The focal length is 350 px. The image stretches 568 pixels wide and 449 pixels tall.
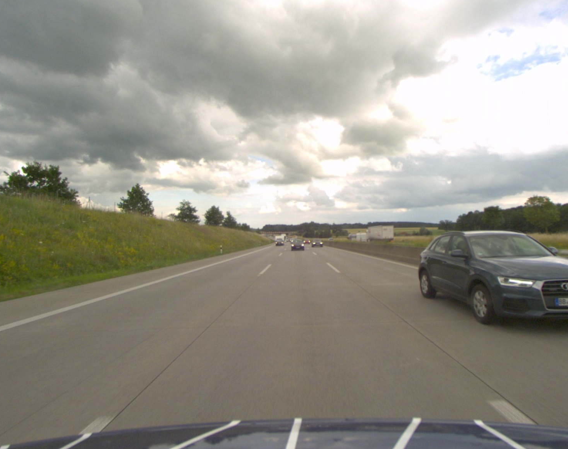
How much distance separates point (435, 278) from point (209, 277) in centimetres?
1043

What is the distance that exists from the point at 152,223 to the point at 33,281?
3173 cm

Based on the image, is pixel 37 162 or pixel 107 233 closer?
pixel 107 233

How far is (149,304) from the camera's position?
9677 mm

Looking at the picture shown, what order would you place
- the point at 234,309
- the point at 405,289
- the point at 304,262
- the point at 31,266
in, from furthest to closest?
1. the point at 304,262
2. the point at 31,266
3. the point at 405,289
4. the point at 234,309

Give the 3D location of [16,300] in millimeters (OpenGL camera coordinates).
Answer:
(-7968, -2302, -10752)

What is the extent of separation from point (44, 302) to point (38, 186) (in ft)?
113

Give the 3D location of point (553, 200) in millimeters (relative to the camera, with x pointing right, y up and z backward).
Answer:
(40319, 3512, -50878)

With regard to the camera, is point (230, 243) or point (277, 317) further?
point (230, 243)

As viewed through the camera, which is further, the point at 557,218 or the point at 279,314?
the point at 557,218

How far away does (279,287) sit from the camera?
39.1ft

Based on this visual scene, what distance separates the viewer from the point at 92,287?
13.7 m

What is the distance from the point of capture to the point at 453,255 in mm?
8443

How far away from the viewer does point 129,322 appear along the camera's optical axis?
749cm

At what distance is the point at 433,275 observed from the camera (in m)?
8.44

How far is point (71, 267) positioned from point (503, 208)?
70674 mm

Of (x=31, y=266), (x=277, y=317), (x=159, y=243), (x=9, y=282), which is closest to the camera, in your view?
(x=277, y=317)

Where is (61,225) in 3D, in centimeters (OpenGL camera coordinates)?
(-1587, -16, -2602)

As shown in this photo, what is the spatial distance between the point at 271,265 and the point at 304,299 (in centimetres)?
1259

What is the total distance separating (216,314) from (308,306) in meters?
2.18

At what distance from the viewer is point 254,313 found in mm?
7813

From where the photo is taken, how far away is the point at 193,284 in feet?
45.1

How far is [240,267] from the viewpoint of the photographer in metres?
20.5
